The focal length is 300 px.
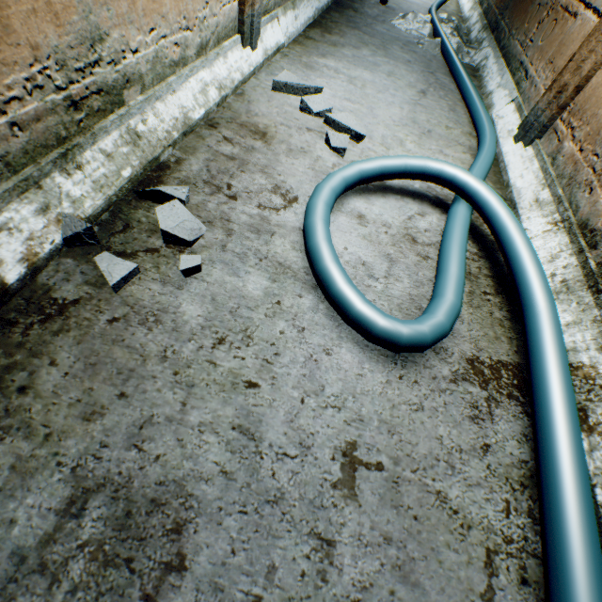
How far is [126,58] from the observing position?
37.8 inches

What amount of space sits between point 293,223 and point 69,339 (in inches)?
29.8

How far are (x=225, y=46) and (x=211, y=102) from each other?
0.34 metres

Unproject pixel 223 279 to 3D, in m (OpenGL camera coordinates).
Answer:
(-0.23, 0.06, -0.91)

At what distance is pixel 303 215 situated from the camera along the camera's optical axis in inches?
45.2

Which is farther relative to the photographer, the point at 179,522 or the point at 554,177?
the point at 554,177

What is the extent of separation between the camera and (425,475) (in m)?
0.71

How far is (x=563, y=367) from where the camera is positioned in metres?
0.81

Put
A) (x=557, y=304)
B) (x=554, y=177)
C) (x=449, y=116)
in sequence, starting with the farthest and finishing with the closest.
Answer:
(x=449, y=116) > (x=554, y=177) > (x=557, y=304)

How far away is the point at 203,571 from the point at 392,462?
0.44 metres

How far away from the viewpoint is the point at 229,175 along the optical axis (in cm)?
120

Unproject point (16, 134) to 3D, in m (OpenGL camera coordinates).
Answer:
(-0.68, 0.40, -0.72)

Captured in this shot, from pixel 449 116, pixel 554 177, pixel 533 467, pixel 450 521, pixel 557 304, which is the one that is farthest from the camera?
pixel 449 116

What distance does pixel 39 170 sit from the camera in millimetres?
789

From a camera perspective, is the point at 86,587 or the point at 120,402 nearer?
the point at 86,587

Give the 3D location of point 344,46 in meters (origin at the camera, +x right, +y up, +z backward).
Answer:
(0.35, 2.02, -2.38)

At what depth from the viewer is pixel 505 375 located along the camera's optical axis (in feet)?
3.02

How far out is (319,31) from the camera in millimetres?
2473

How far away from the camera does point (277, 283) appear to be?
3.10 ft

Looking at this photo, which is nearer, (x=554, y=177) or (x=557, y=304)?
(x=557, y=304)

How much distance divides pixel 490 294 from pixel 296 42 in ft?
7.53

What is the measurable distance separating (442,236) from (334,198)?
0.45m

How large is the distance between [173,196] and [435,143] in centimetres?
150
